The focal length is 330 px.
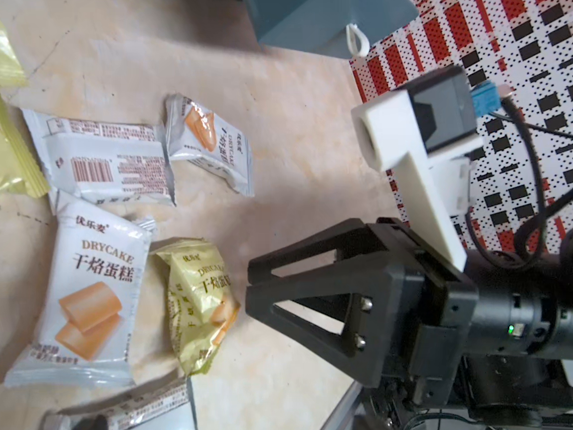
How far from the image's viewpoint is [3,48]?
0.135 m

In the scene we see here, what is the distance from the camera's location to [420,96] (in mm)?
165

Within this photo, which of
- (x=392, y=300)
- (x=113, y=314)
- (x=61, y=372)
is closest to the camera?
(x=61, y=372)

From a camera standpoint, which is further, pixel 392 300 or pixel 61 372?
pixel 392 300

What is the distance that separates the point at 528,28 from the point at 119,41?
2.015ft

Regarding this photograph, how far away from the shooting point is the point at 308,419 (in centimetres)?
27.3

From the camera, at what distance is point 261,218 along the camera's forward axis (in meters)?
0.302

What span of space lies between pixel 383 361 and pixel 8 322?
0.585 feet

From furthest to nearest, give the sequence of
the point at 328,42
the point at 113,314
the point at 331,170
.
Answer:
the point at 331,170 → the point at 328,42 → the point at 113,314

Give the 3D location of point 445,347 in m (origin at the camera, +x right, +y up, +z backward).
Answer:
(0.072, -0.058, -0.168)

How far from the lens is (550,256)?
21.9 centimetres

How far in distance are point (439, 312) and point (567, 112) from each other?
56.8cm

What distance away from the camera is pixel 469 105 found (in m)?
0.168

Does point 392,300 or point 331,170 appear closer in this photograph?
point 392,300

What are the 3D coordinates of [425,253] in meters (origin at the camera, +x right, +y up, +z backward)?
(0.071, -0.020, -0.192)

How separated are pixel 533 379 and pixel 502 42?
492mm

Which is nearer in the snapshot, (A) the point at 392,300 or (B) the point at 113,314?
(B) the point at 113,314

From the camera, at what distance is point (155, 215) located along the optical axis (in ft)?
0.679

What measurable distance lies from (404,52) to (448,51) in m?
0.069

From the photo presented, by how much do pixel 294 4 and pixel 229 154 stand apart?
0.102 m

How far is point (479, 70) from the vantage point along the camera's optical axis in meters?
0.631

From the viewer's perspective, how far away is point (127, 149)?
0.186m

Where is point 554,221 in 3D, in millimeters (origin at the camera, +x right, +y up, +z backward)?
(409, -14, -610)
